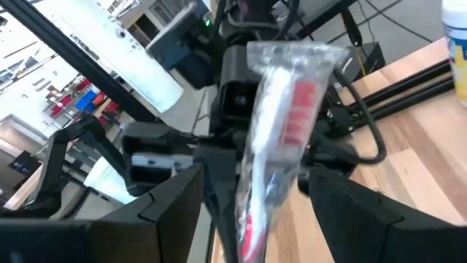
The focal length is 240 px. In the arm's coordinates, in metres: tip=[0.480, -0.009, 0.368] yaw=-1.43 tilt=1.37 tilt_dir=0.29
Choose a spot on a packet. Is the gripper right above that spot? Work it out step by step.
Packet: pixel (281, 139)
Going straight down, the gripper lands at: (256, 172)
Gap right in the image ≈ 0.018 m
Gap up in the image ≈ 0.001 m
Image right, in the arm's axes = (cos(yaw), sin(yaw)) = (cos(-1.43), sin(-1.43)) = (0.140, -0.990)
Image up, in the arm's axes = (-sin(yaw), cos(yaw)) = (0.990, 0.140)
Move = gap right × image right + gap up × image up = 0.018 × (0.140, -0.990) + 0.001 × (0.990, 0.140) = (0.004, -0.018) m
Goal = tip + move = (0.480, -0.009) + (0.004, -0.018) = (0.484, -0.027) m
Distance to move = √(0.004² + (-0.018)²) = 0.018 m
Lined up (within 0.02 m)? 0.018 < 0.02, so yes
